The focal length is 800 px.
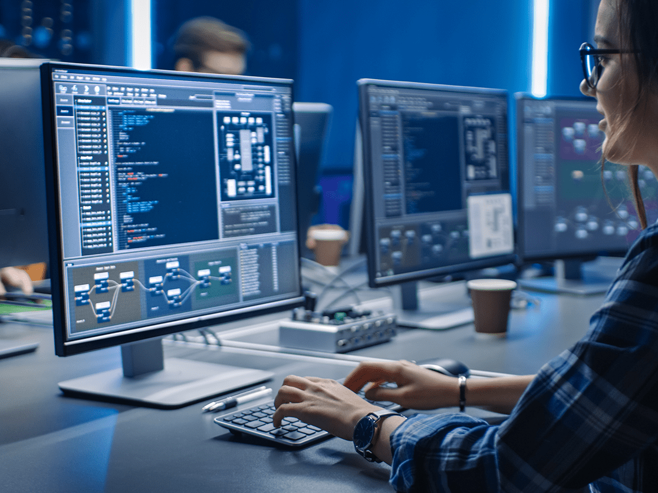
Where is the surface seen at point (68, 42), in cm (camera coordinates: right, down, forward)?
(-105, -82, 333)

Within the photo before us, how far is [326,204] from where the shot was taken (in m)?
4.03

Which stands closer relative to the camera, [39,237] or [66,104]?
[66,104]

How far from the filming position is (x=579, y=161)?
221cm

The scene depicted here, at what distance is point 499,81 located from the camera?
4.86m

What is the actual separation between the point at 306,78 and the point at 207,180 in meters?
2.66

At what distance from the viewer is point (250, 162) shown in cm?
139

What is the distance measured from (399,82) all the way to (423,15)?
279 cm

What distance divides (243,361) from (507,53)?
12.7 ft

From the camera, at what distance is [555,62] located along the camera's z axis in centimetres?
495

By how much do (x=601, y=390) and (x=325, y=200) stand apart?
10.9ft

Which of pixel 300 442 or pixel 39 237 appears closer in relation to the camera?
pixel 300 442

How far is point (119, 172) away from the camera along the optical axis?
121cm

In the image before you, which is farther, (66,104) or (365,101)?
(365,101)

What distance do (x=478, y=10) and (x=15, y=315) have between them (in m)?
3.51

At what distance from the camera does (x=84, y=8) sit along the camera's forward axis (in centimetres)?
336

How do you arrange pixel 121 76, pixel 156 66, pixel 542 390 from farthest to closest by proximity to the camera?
1. pixel 156 66
2. pixel 121 76
3. pixel 542 390

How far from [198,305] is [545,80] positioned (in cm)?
419

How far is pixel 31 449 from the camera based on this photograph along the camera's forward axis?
1053mm

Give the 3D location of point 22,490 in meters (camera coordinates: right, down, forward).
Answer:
(-0.33, 0.27, 0.91)

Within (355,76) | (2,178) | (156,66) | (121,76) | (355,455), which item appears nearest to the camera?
(355,455)

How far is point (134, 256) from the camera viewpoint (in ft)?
4.05

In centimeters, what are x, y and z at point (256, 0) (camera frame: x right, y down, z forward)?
(-33, -113, 369)
